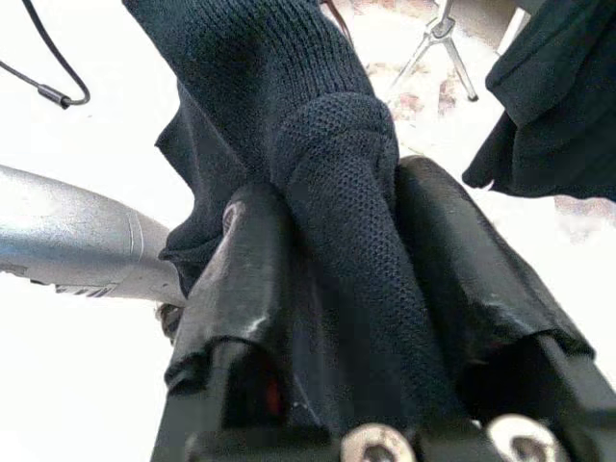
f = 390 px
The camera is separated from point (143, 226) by 35.0 cm.
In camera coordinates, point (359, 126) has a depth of 7.1 cm.
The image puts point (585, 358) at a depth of 6.2 cm.
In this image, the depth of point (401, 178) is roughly 7.7 cm.
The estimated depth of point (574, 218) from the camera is 93.7 cm.
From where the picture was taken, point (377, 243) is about 6.4 cm away.
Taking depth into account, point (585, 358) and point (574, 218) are 105.9 cm apart.
